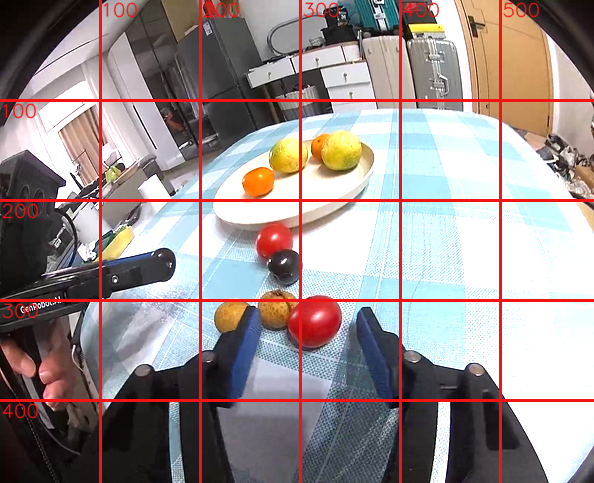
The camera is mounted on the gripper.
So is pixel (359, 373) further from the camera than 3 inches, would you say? Yes.
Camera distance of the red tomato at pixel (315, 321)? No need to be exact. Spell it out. Five inches.
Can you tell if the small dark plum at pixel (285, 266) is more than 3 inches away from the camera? Yes.
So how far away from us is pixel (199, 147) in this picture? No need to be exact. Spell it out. Ninety-one inches.
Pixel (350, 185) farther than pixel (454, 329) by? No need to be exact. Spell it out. Five inches.
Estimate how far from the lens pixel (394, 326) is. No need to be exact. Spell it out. Five inches.
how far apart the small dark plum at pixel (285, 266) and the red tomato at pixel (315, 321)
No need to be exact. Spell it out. Two inches.
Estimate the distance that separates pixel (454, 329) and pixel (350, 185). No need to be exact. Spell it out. Seven inches.
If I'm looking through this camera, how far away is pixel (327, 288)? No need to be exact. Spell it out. Six inches.
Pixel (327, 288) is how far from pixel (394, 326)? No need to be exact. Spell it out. Two inches.
